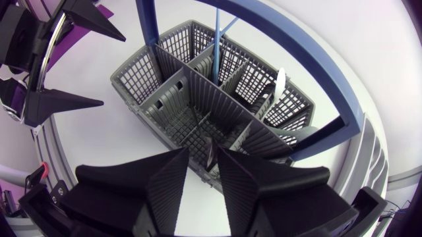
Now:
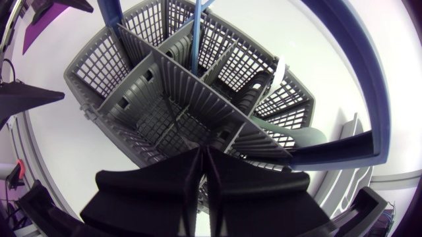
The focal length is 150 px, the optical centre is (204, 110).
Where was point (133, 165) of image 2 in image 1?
hidden
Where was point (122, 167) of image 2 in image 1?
hidden
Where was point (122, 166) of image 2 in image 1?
hidden
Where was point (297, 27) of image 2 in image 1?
hidden
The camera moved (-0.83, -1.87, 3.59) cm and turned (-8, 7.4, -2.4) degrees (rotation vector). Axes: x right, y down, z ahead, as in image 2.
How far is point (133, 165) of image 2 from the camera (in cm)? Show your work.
Match in image 1: hidden, so can't triangulate
Estimated depth ≈ 19.1 cm
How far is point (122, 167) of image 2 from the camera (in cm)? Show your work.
Match in image 1: hidden, so can't triangulate
Estimated depth ≈ 18.8 cm
